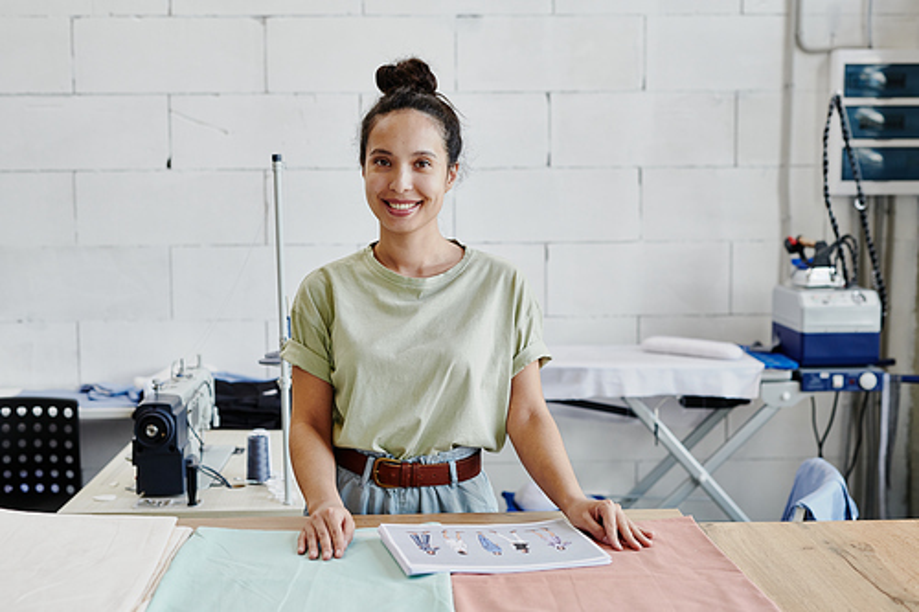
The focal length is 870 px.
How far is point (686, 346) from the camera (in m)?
2.920
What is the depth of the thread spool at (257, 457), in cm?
206.2
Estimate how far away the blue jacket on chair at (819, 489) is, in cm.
180.2
